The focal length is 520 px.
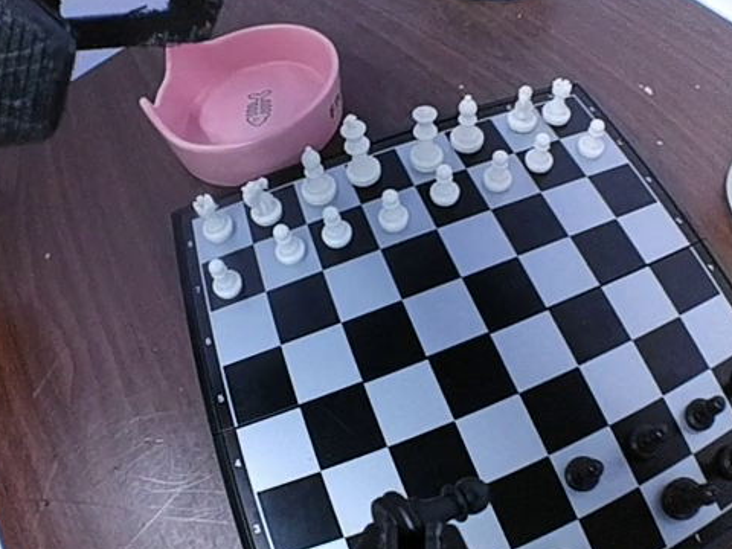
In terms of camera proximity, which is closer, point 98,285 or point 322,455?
point 322,455

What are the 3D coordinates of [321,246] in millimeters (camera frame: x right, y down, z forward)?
(-24, -15, 273)

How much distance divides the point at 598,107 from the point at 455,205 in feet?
0.42

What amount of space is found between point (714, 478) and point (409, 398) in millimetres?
149

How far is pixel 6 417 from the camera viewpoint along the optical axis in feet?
0.87

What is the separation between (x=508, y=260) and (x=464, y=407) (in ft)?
0.26

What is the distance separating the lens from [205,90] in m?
0.36

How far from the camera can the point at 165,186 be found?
1.095 ft

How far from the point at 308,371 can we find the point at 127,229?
173 mm

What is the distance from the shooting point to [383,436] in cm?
22.1

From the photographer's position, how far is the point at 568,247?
25.4 cm

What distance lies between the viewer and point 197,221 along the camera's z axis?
293 millimetres

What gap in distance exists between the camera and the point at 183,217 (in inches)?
11.70

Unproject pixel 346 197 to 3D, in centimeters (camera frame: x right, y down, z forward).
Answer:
(-1.1, -4.3, 28.7)

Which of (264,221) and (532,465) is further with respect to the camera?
(264,221)

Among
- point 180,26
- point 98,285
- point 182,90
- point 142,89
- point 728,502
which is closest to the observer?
point 180,26

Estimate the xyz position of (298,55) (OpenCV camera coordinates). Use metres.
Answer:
(-0.052, -0.161, 0.358)

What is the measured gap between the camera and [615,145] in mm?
283

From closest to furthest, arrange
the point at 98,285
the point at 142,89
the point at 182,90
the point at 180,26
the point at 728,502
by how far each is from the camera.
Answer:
1. the point at 180,26
2. the point at 728,502
3. the point at 98,285
4. the point at 182,90
5. the point at 142,89

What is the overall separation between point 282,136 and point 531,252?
6.09 inches

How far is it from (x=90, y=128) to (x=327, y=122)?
0.22 meters

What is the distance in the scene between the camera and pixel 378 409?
227 millimetres
